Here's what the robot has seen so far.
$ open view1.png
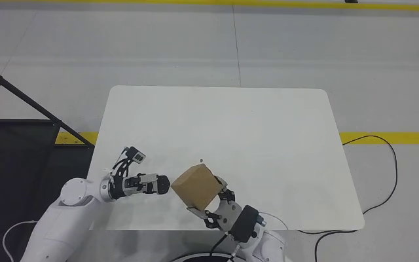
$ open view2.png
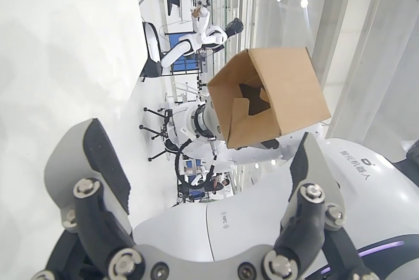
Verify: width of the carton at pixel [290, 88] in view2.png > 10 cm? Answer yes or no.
No.

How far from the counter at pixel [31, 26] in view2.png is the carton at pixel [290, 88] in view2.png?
24.3 cm.

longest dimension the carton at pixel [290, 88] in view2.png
11.1 cm.

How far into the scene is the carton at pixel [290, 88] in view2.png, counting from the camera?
18.7 cm.

